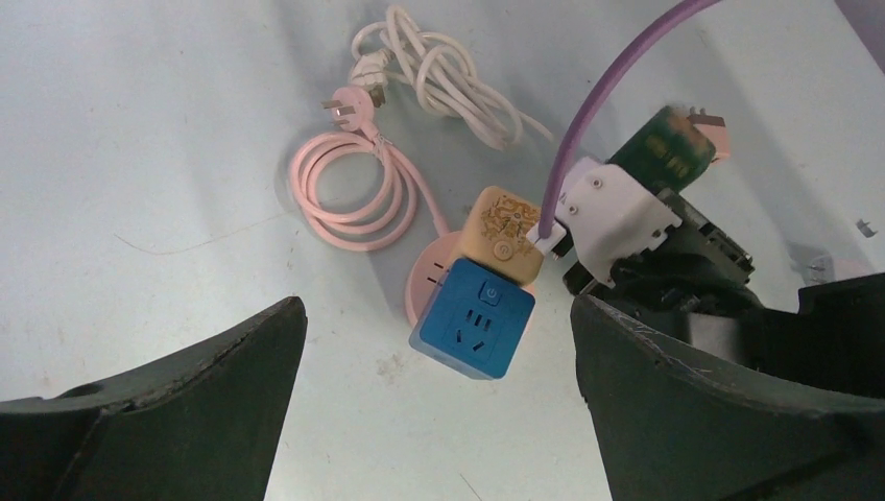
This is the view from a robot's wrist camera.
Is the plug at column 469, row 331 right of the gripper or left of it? Confirmed: right.
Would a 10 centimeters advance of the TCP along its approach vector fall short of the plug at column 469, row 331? Nope.
